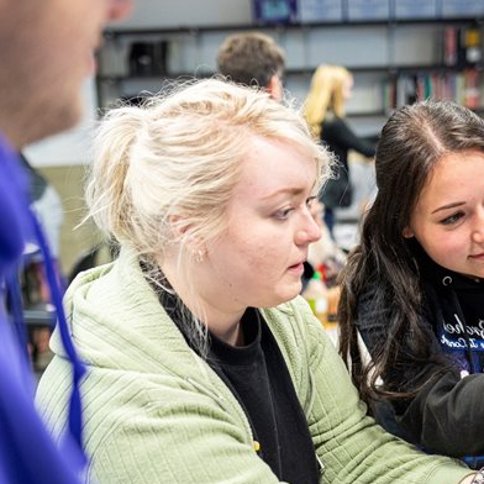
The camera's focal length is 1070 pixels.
<question>How far back from the lens is the blonde woman near (335, 132)?
A. 3.89m B. 2.37m C. 0.88m D. 1.44m</question>
<answer>A. 3.89m</answer>
